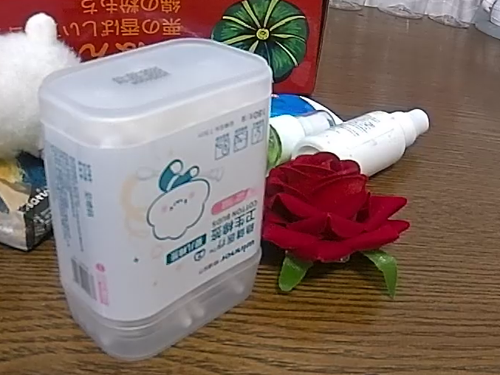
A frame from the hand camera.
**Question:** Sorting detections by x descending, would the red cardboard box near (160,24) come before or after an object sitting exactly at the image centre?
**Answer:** After

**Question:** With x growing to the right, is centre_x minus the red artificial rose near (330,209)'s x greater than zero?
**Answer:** No

